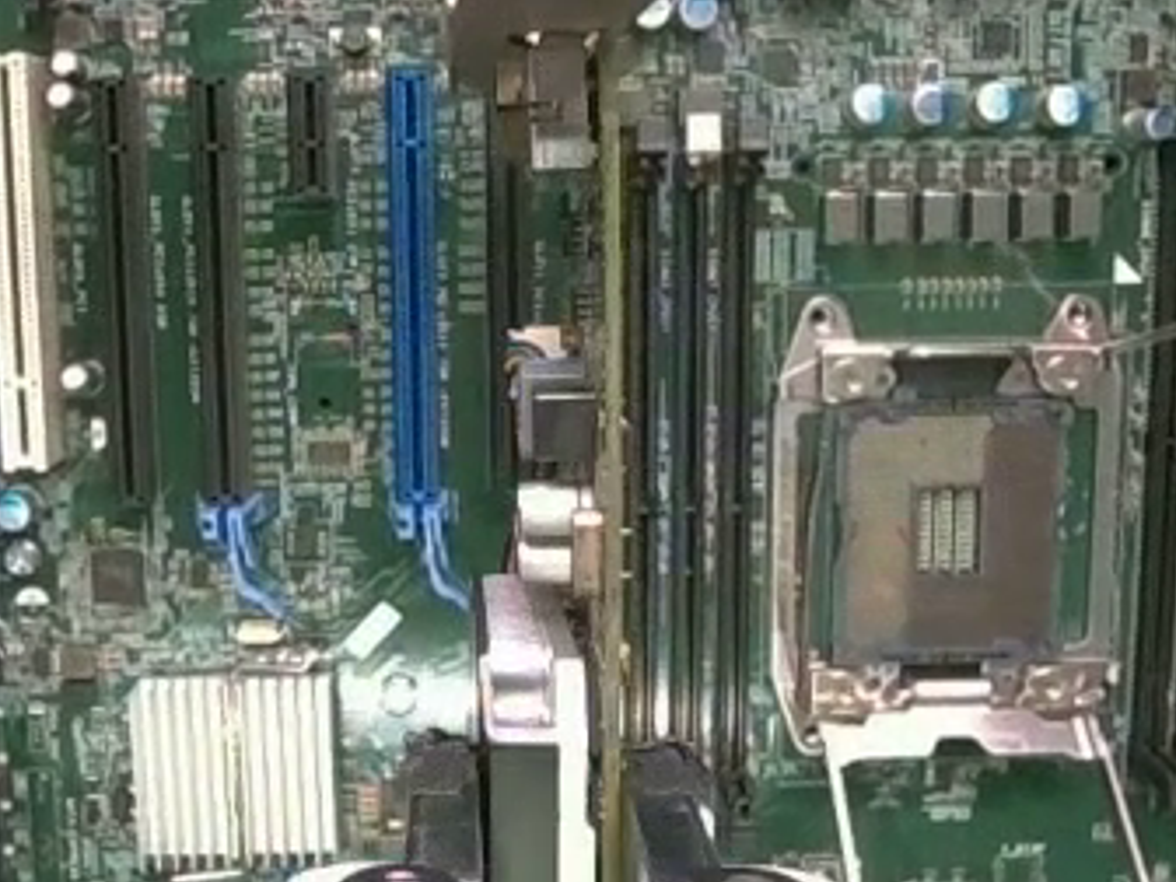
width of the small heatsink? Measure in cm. 4.5 cm.
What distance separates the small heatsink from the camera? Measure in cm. 30.5 cm.
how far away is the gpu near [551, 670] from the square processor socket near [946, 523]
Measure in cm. 18.5 cm.
